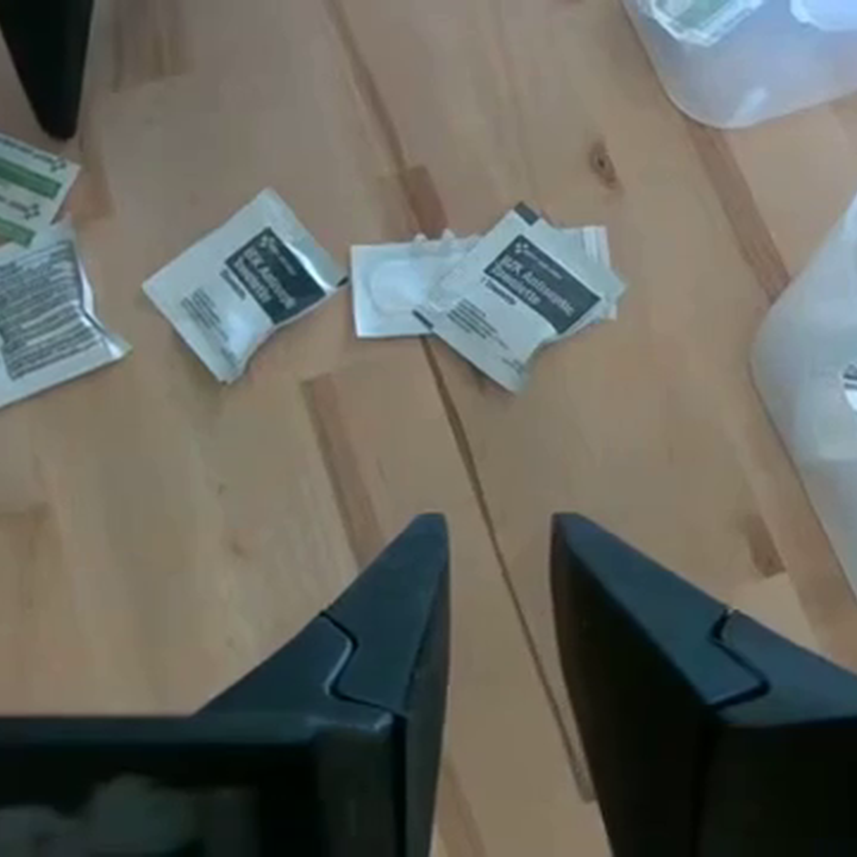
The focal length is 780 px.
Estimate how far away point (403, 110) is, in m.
0.286
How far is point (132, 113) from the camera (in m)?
0.283
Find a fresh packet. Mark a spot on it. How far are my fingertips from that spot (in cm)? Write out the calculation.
Where the fingertips would meet: at (518, 557), depth ≈ 10.9 cm
Fresh packet: at (239, 282), depth ≈ 26.7 cm
Forward = object depth − fingertip depth = 26.7 − 10.9 = 15.8 cm
Right of the fingertips ≈ -8.1 cm
Down from the fingertips ≈ -6.8 cm
Total distance = √(forward² + right² + down²) = √(15.8² + (-8.1)² + (-6.8)²) = 19.0 cm
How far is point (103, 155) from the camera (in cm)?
27.9
